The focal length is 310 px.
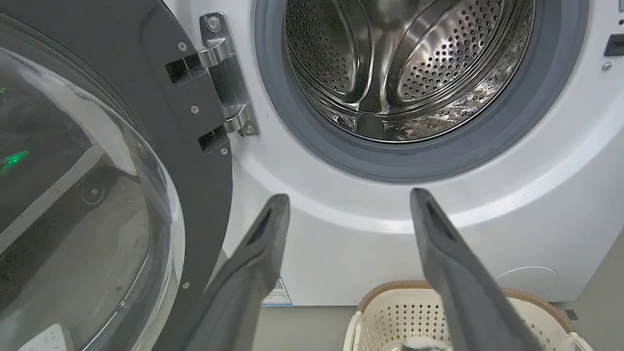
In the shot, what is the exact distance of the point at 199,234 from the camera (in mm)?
355

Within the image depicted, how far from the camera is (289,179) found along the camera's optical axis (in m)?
0.444

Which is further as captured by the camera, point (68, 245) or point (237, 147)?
point (237, 147)

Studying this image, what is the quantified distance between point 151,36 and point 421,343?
1.896 feet

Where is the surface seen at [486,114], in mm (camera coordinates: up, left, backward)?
(83, -236, -400)

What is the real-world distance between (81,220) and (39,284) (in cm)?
6.5

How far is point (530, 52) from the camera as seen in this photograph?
0.328 meters

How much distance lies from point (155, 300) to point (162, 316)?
1.4 centimetres

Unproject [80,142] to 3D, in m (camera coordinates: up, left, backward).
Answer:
(0.025, 0.173, -0.248)

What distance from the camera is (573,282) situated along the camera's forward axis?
0.470 meters

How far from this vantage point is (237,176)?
1.410 ft

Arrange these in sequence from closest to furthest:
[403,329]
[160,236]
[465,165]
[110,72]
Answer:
[110,72], [160,236], [465,165], [403,329]

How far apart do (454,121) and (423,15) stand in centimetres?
28.9

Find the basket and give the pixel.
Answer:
[587, 344]

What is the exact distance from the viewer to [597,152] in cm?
32.4

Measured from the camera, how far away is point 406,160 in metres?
0.427

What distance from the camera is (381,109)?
22.40 inches

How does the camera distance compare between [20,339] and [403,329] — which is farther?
[403,329]
